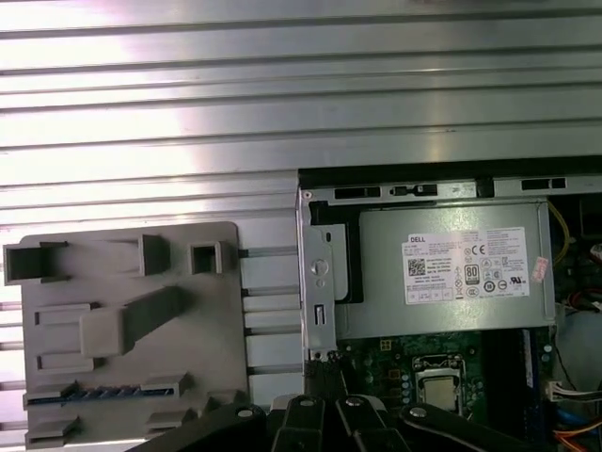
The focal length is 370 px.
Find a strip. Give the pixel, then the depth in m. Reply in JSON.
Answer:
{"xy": [88, 394], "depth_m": 0.351}

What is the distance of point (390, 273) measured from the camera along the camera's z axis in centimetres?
22.5

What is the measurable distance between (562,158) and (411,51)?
22.9cm

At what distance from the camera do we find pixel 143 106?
1.255 feet

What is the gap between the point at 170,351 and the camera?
0.369m

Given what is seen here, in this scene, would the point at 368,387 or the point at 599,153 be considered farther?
the point at 599,153

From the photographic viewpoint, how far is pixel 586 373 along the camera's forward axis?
0.378m

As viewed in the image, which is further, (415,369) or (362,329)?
(415,369)

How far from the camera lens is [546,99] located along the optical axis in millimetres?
391

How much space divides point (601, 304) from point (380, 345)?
7.37 inches

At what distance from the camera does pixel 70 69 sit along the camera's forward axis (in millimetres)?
383

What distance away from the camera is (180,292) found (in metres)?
0.371

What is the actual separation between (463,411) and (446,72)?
344mm

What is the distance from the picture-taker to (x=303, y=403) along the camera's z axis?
0.367 feet

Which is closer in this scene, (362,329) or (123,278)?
(362,329)

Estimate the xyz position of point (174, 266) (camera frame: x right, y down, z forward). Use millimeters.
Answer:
(-125, 35, 371)

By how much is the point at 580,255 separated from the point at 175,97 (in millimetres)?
415

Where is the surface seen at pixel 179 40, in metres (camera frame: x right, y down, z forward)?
(-0.126, -0.199, 0.385)
